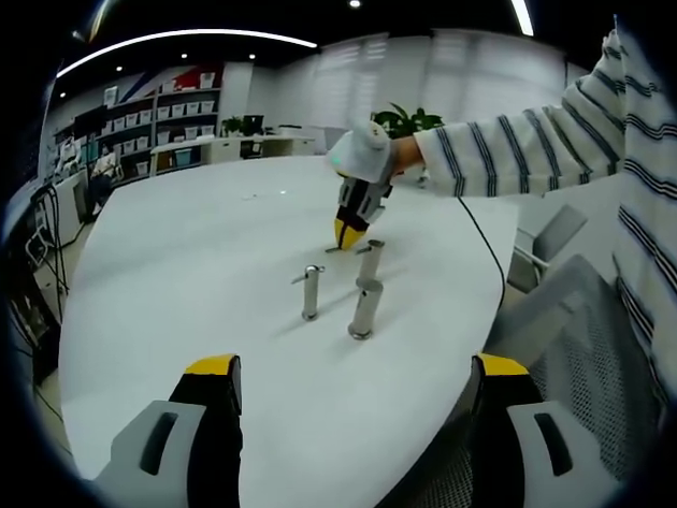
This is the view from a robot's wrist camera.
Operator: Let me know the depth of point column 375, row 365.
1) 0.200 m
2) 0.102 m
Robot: 1) 0.200 m
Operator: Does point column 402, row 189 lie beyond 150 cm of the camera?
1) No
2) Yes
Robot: 1) No
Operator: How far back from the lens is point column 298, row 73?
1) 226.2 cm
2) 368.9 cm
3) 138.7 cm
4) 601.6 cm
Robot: 2) 368.9 cm
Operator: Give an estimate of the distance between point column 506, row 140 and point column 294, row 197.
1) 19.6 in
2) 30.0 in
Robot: 1) 19.6 in
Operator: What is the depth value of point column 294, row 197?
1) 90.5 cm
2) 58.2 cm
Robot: 2) 58.2 cm
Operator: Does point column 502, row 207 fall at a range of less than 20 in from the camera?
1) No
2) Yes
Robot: 1) No
